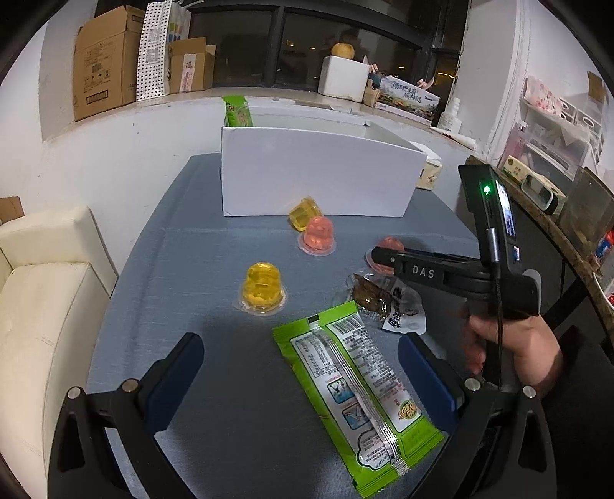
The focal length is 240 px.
**Estimate the camera-relative 3D coordinates of the dark snack. Units: centimeters. Axes: x right, y down, z forward.**
8.0, 3.3, 22.0

**Output the position of the green snack packet relative to the camera: x, y, z in centimeters, axes x right, y down, z forward.**
3.7, 8.8, 15.2

